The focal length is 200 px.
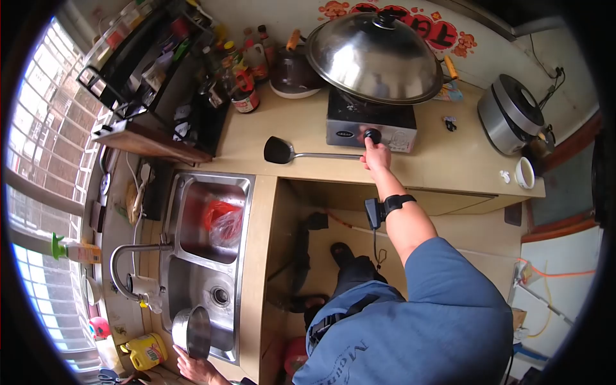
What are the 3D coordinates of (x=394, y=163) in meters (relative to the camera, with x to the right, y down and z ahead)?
(0.294, -0.056, 0.624)

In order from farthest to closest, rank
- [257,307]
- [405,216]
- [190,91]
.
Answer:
[190,91]
[257,307]
[405,216]

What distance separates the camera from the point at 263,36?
23.59 inches

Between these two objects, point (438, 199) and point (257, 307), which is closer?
point (257, 307)

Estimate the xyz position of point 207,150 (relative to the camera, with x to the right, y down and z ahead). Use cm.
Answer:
(-37.8, -11.0, 66.3)

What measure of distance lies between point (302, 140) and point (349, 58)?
1.035 ft

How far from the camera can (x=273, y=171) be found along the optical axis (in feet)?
2.126

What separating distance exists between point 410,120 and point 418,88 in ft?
0.393

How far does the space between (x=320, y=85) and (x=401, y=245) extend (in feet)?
1.915

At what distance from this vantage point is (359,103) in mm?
579

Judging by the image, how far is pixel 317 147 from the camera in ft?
2.135

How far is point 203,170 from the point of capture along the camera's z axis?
26.53 inches

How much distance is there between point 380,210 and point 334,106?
344 mm

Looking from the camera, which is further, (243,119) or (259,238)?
(243,119)

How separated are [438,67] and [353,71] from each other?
28.2 cm

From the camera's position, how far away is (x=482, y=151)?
24.19 inches

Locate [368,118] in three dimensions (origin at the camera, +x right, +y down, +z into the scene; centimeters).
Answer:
(18.1, -18.5, 55.7)

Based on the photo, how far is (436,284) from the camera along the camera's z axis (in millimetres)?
198

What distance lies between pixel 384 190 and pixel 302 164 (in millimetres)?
296

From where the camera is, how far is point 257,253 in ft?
1.866

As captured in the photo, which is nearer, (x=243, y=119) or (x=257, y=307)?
(x=257, y=307)

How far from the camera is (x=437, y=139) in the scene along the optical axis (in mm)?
617

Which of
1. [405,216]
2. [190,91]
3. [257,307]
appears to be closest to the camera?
[405,216]
